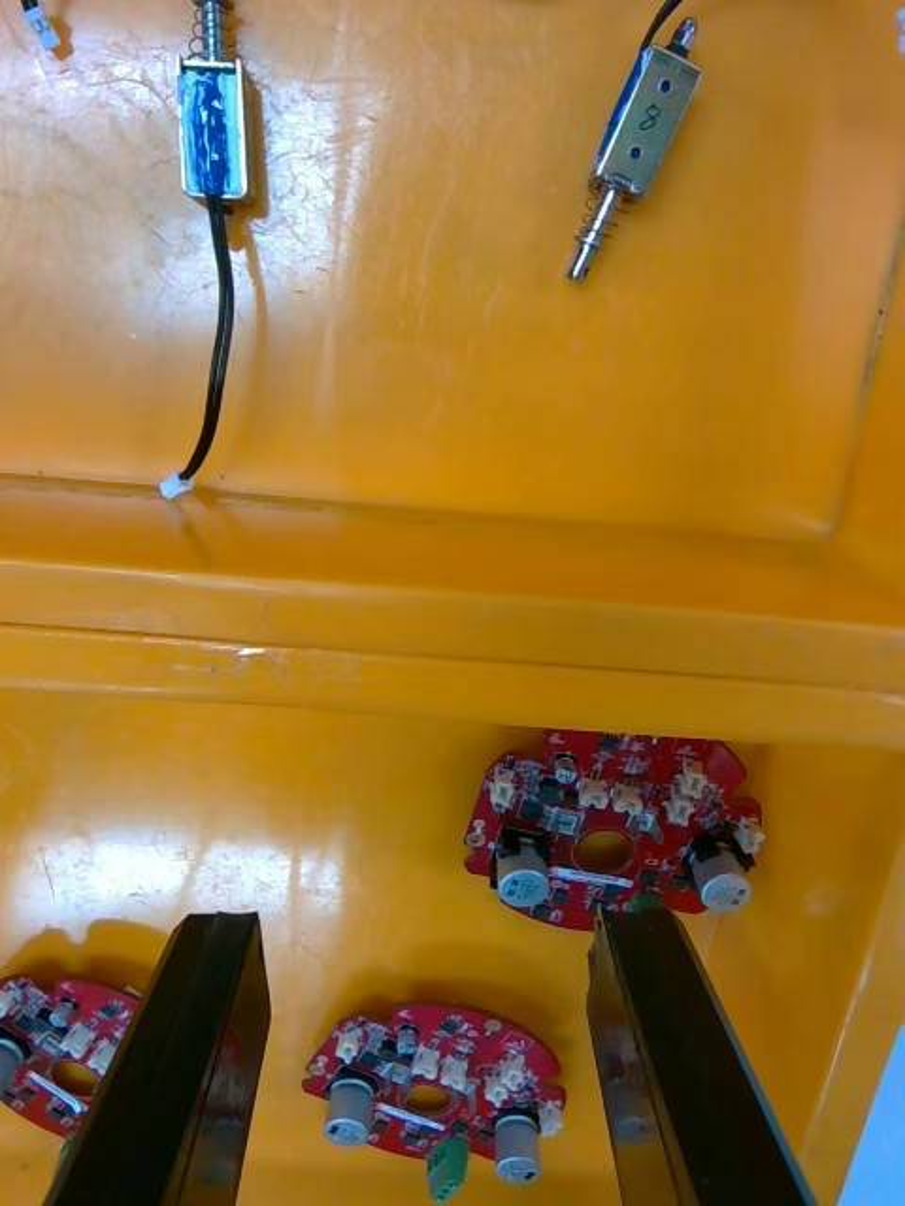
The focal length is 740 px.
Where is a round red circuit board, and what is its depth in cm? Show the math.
Pixel: (460, 1058)
Endpoints: (306, 1080), (549, 1080)
Apparent span = 549 - 306 = 243 px
Real span ≈ 8.8 cm
Depth = focal length · real span / apparent span = 740 · 8.8 / 243 = 26.8 cm
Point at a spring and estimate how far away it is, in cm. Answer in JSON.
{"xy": [217, 31], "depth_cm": 17.4}
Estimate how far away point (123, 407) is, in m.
0.21
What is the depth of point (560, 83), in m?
0.19
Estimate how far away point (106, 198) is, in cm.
19.1
